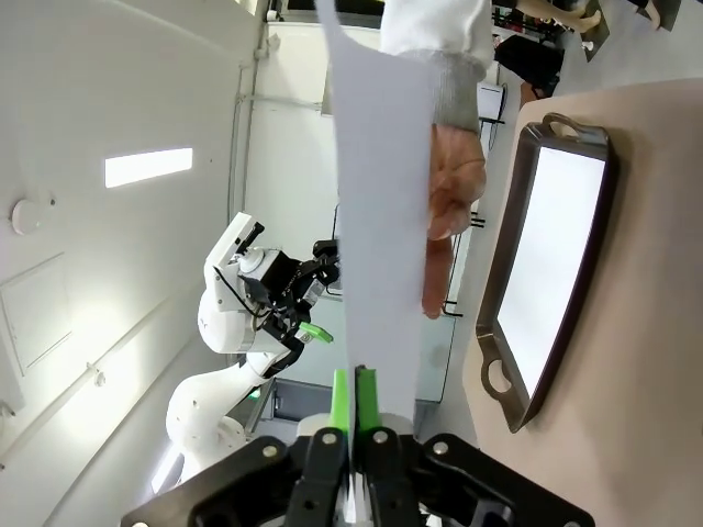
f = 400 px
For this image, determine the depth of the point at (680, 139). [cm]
Close to 23.7 cm.
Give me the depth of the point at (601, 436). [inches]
Looks like 12.1 in.
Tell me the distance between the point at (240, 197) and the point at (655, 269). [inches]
Around 164.7 in, point to point.
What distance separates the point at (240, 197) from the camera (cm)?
Depth: 410.3 cm.
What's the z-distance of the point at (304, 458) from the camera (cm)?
Depth: 11.0 cm.
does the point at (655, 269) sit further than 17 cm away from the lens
yes
